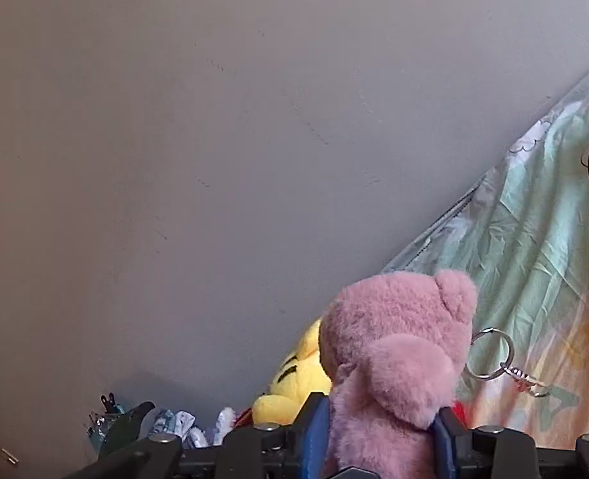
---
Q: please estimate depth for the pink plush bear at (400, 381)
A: About 121 mm.
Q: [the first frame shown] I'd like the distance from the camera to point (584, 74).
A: About 575 mm.
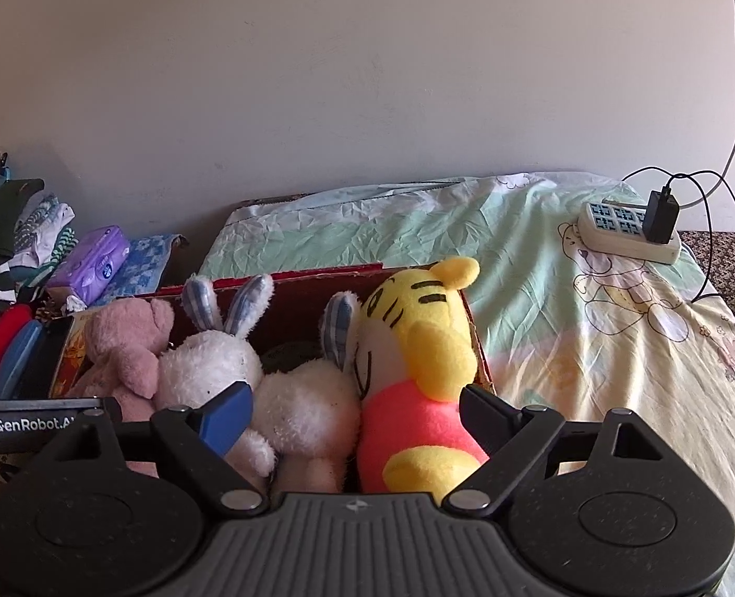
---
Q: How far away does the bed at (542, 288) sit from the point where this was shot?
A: About 448 mm.
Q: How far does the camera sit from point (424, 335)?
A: About 200 mm.
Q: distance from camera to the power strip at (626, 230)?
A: About 472 mm.
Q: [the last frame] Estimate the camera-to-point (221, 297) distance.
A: About 293 mm.
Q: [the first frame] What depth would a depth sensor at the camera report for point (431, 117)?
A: About 670 mm.
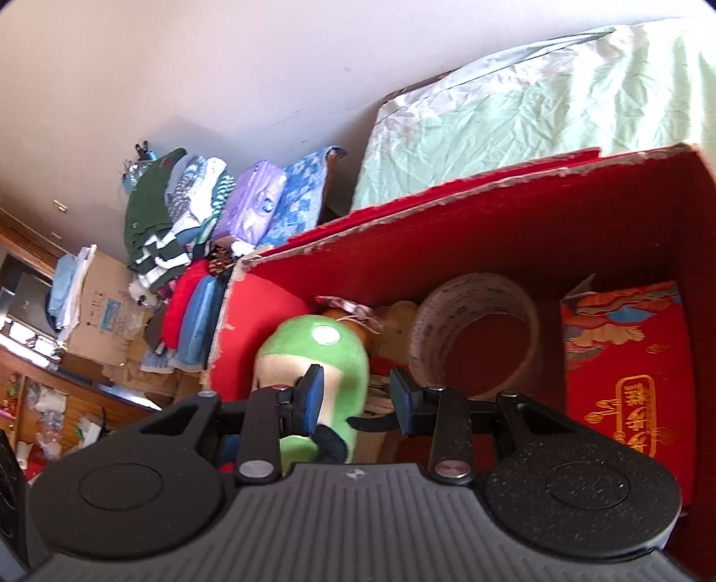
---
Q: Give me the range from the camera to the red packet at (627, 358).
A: About 133 mm.
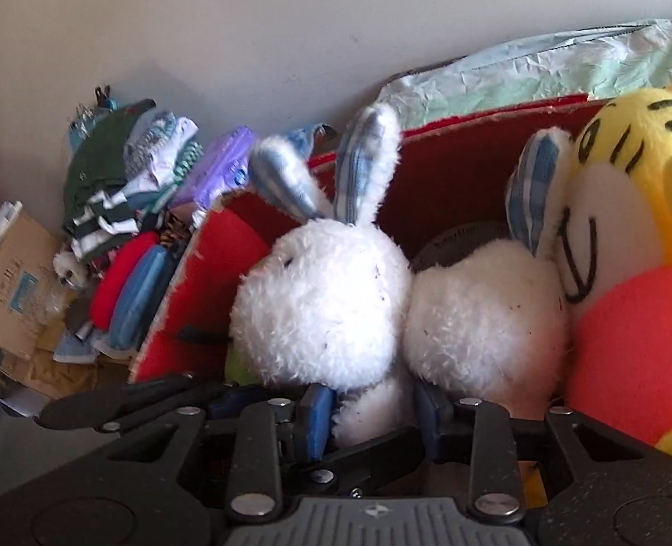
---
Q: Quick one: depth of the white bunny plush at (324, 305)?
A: About 143 mm.
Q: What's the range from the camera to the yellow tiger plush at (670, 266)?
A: About 93 mm.
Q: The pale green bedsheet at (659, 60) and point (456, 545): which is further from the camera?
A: The pale green bedsheet at (659, 60).
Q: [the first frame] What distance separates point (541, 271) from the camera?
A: About 392 mm.
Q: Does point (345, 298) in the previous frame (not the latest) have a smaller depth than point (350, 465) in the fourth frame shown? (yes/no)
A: No.
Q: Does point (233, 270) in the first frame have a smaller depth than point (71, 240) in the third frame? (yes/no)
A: Yes.
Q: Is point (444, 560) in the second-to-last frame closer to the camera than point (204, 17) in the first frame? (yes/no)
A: Yes.
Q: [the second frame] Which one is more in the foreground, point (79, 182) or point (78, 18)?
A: Point (78, 18).
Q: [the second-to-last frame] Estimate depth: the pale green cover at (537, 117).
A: About 292 mm.
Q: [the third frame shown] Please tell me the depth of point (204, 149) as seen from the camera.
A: About 705 mm.
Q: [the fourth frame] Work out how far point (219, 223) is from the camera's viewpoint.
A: About 280 mm.
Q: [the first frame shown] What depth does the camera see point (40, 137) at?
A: About 851 mm.
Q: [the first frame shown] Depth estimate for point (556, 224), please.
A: About 420 mm.
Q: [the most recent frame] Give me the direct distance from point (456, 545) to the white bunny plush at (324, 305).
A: About 102 mm.
